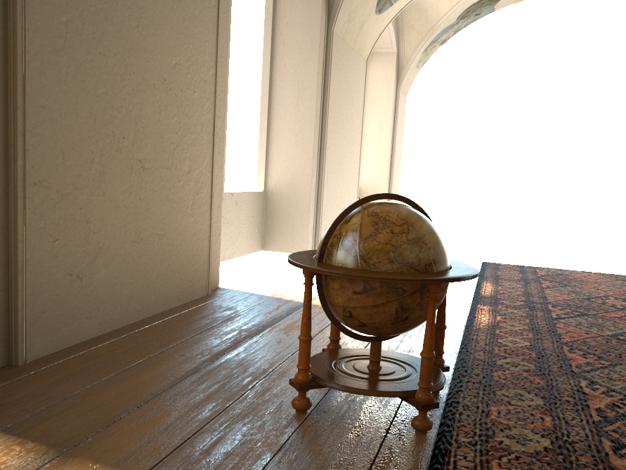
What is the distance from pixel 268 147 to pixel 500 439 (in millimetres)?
8813

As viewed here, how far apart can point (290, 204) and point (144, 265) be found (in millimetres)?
5801

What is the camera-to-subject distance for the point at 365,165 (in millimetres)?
19251

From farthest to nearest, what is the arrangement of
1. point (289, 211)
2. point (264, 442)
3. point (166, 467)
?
point (289, 211) > point (264, 442) > point (166, 467)

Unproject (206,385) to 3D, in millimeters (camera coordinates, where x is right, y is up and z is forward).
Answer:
(-756, -1072, 4414)

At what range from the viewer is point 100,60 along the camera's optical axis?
17.2 ft

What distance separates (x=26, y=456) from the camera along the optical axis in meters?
3.21

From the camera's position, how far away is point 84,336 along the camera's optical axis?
5332mm

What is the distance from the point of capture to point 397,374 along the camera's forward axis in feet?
13.7

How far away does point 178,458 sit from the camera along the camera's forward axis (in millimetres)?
3286

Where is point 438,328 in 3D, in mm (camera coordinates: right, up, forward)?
(904, -675, 4473)

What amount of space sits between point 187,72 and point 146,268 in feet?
7.01

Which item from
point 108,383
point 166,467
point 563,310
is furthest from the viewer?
point 563,310

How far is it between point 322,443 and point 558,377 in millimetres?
2399

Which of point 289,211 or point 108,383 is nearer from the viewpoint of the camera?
point 108,383

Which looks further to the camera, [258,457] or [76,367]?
[76,367]

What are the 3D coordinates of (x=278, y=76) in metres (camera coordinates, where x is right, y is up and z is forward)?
(-0.63, 2.92, 11.63)

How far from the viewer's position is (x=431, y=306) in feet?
12.2

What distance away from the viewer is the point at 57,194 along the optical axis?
192 inches

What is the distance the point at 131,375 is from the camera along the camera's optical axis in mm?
4532

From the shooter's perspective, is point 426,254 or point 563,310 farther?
point 563,310

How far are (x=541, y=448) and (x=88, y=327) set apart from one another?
375 cm

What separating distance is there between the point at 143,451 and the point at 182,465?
0.27 meters
